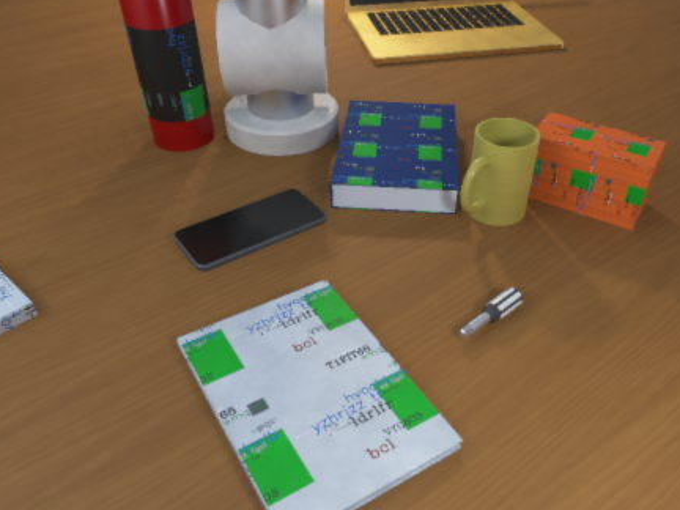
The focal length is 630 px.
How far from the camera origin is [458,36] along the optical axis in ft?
3.462

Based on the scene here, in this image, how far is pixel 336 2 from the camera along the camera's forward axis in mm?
1234

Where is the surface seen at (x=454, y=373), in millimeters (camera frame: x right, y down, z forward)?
(94, 98, 508)

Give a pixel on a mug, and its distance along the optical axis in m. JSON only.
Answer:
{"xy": [499, 170], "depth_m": 0.621}

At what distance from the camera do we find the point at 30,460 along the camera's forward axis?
1.517ft

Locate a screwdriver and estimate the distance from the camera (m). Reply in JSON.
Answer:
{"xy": [493, 310], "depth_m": 0.540}

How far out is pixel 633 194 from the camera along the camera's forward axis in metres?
0.626

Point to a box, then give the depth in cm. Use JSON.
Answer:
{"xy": [594, 169], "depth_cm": 63.6}

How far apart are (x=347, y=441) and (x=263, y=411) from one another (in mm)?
69

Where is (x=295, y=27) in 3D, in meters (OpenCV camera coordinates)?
(-0.049, -0.254, 0.714)

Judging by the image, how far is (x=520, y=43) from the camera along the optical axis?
40.59 inches

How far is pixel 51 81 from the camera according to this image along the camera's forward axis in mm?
966

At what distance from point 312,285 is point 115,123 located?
0.435 meters

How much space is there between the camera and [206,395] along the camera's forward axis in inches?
19.31

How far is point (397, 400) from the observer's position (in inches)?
18.82
